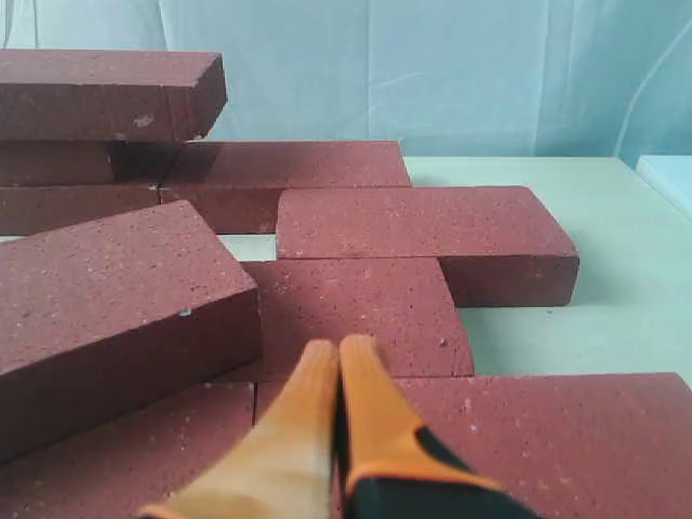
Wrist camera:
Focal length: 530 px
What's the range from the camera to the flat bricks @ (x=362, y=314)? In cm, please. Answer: That's 34.3 cm.
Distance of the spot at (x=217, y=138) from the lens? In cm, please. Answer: It's roughly 69.1 cm from the lens.
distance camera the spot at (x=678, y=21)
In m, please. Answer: The camera is 0.621 m from the spot at (x=678, y=21).
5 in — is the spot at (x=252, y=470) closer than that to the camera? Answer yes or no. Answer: Yes.
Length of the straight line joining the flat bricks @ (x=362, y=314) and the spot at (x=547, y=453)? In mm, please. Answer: Best guess: 137 mm.
